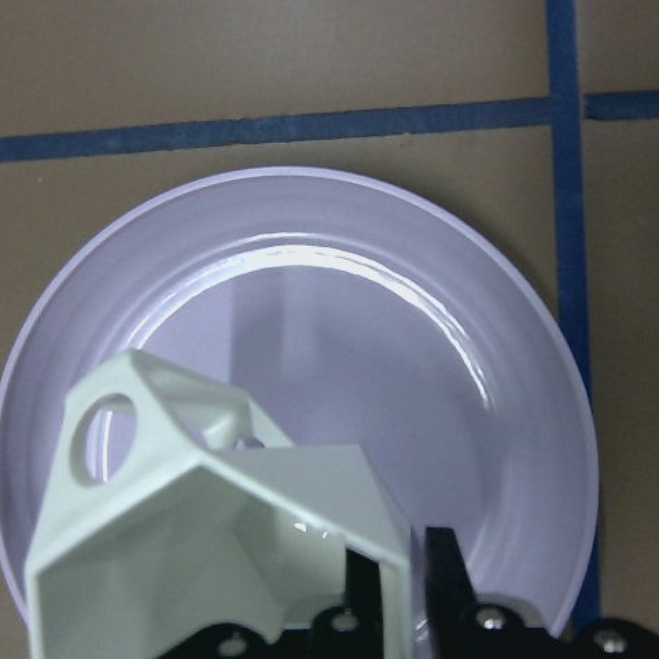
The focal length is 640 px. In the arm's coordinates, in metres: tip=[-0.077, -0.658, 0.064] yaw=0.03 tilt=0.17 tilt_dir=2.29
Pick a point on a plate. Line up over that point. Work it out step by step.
Plate: at (324, 291)
Where the gripper would land: (407, 559)
Offset right in the image ≈ -0.030 m
Offset up in the image ≈ 0.074 m
Image right, in the arm's axes = (cos(yaw), sin(yaw)) = (cos(0.03), sin(0.03)) = (1.000, 0.030)
Image up, in the arm's axes = (-sin(yaw), cos(yaw)) = (-0.030, 1.000)
Move = offset right · image right + offset up · image up = -0.030 · (1.000, 0.030) + 0.074 · (-0.030, 1.000) = (-0.032, 0.073) m
New position = tip + move = (-0.077, -0.658) + (-0.032, 0.073) = (-0.109, -0.585) m
Distance to move = √((-0.032)² + 0.073²) = 0.080 m
Lined up before the move (within 0.02 m)? 0.080 ≥ 0.02, so no
